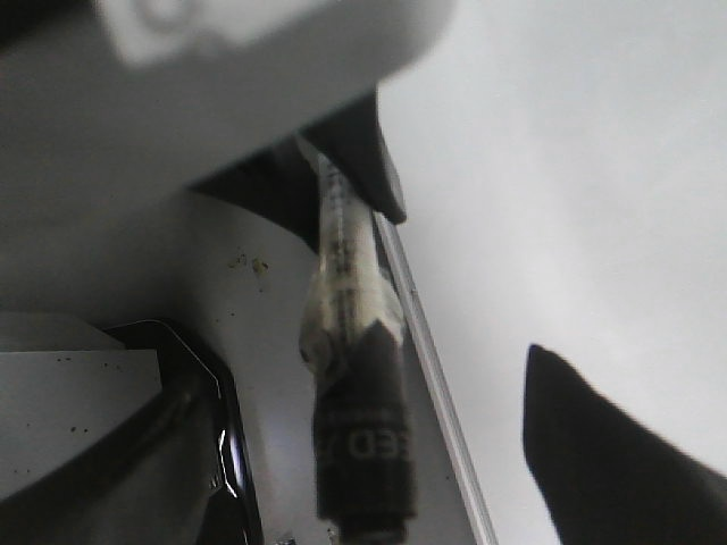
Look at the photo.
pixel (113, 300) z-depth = 105.2cm
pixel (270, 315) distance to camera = 108.6cm
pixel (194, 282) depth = 108.9cm
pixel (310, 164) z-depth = 17.0cm
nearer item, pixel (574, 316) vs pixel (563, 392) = pixel (563, 392)
